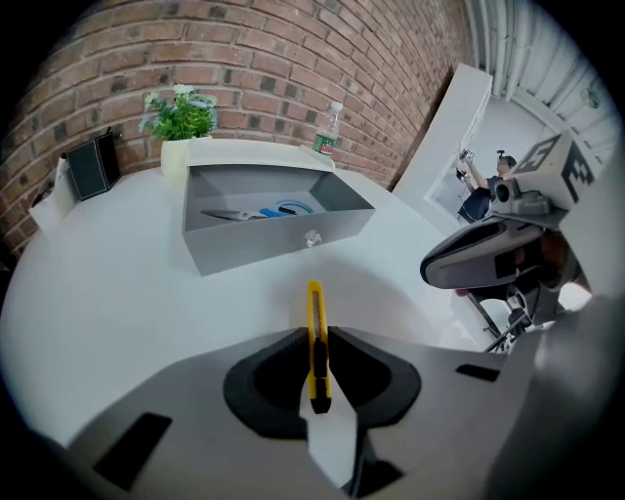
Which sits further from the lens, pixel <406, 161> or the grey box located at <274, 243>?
pixel <406, 161>

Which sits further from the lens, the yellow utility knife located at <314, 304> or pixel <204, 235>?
the yellow utility knife located at <314, 304>

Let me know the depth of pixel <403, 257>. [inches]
10.1 inches

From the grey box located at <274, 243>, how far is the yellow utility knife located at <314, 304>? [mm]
71 millimetres

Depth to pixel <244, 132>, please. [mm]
331 millimetres

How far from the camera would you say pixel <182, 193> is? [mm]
189 millimetres

